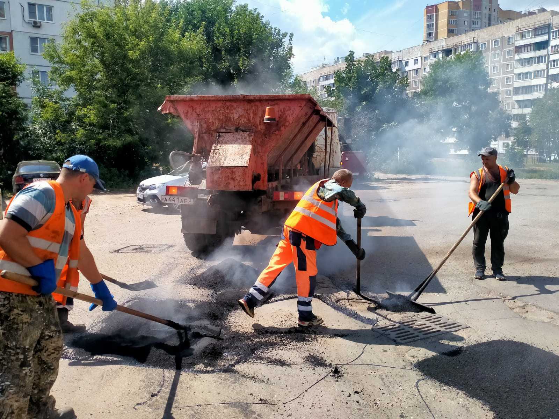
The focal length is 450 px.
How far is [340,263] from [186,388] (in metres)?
4.03

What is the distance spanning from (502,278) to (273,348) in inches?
138

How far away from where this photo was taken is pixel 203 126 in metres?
6.36

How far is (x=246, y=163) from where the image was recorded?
229 inches

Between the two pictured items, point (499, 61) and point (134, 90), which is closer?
point (134, 90)

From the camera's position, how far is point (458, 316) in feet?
14.8

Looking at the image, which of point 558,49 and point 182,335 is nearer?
point 182,335

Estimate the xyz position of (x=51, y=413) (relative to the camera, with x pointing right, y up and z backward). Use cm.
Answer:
(-135, -121, -263)

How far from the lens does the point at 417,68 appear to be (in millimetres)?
69188

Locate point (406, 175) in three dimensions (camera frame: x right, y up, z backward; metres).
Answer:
(9.05, 2.43, -31.84)

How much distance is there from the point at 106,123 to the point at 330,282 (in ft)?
50.5

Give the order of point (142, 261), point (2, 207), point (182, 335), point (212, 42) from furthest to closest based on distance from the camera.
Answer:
1. point (212, 42)
2. point (2, 207)
3. point (142, 261)
4. point (182, 335)

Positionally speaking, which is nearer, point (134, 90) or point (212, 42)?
point (134, 90)

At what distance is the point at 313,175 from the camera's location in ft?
30.0

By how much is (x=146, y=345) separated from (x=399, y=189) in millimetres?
17556

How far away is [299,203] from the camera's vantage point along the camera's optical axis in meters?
4.48

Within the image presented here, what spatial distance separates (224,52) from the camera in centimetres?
2316

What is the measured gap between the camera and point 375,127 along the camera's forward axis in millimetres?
28797

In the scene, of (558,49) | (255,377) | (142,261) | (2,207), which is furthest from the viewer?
(558,49)

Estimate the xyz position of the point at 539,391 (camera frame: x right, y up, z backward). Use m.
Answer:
(1.76, -1.23, -3.01)

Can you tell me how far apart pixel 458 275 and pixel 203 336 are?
12.2ft

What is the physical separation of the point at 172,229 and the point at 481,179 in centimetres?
609

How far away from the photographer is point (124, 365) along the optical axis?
342 centimetres
